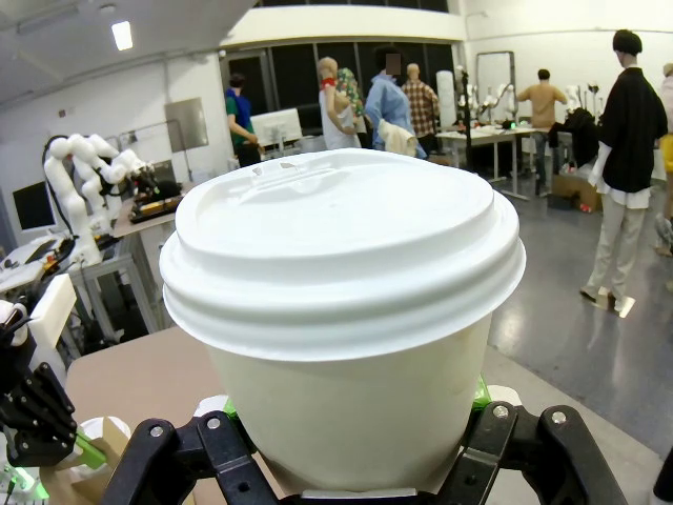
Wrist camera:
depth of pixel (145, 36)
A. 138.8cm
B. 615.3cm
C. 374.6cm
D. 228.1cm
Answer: C. 374.6cm
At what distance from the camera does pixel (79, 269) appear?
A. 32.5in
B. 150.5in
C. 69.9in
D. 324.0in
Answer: C. 69.9in
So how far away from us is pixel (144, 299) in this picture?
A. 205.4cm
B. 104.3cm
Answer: A. 205.4cm
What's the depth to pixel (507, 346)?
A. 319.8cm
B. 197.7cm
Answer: B. 197.7cm
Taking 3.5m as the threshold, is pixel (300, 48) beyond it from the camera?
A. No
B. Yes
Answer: B. Yes
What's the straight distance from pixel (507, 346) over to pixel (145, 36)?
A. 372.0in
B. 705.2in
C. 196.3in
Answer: C. 196.3in
